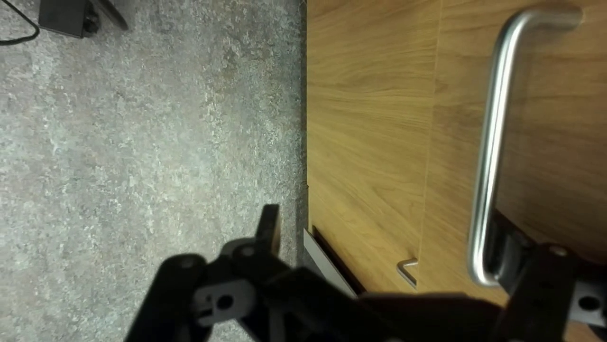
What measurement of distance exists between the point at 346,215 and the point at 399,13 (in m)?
0.340

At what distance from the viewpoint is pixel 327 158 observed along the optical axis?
2.248ft

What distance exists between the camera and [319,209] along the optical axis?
76.6cm

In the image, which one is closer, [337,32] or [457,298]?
[457,298]

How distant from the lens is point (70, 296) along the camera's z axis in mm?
833

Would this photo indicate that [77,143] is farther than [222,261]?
Yes

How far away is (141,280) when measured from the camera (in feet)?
2.874

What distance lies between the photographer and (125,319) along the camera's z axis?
0.886m

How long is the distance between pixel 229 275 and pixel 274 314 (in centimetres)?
2.3

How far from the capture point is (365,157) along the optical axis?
1.737 feet

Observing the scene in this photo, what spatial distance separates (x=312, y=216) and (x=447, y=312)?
2.426 feet

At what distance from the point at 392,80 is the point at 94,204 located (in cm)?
72.2

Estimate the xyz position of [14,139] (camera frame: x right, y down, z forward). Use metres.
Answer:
(-0.609, -0.066, 0.732)

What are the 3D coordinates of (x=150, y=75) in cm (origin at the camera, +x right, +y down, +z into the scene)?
(-34.0, -21.1, 76.7)

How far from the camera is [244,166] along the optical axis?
880 mm

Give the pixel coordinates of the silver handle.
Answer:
(491,137)

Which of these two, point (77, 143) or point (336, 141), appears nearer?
point (336, 141)

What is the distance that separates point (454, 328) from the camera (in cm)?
8.4
